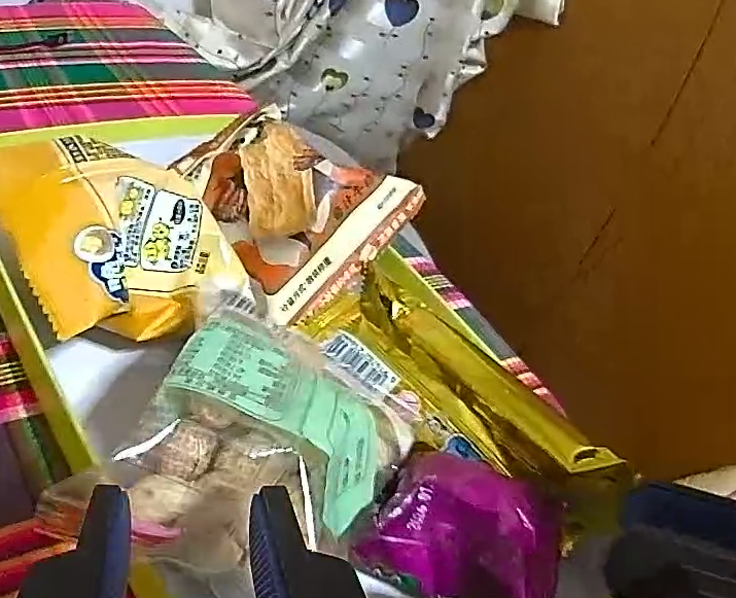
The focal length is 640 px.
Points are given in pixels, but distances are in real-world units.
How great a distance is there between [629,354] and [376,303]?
764 mm

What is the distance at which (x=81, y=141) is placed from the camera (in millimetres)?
201

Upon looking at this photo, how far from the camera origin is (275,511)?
4.18 inches

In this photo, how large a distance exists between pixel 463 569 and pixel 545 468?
0.053 metres

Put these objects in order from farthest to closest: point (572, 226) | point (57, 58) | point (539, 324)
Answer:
point (539, 324)
point (572, 226)
point (57, 58)

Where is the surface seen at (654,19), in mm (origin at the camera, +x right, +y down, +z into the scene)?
(426, -382, 763)

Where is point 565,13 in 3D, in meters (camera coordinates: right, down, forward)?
(0.321, -0.419, 0.856)

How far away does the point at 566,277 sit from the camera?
95.7cm

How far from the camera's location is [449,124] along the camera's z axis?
3.415ft

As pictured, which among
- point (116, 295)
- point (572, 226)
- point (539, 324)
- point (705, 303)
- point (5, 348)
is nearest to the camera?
point (116, 295)

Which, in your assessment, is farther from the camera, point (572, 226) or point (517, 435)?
point (572, 226)

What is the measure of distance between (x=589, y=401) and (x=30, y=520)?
93.2 cm

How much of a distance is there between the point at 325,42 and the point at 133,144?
584 millimetres

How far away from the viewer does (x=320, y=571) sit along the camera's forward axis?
0.298 feet

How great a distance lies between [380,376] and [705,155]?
29.35 inches

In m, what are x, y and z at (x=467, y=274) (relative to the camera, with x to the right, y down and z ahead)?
(0.174, -0.043, 1.088)

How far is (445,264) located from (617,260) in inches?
12.77

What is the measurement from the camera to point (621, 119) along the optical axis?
83.9cm

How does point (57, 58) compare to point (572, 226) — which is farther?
point (572, 226)

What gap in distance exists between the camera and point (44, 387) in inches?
6.64

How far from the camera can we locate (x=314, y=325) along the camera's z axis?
0.242 m

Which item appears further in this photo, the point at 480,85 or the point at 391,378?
the point at 480,85

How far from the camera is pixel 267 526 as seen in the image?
0.101 metres
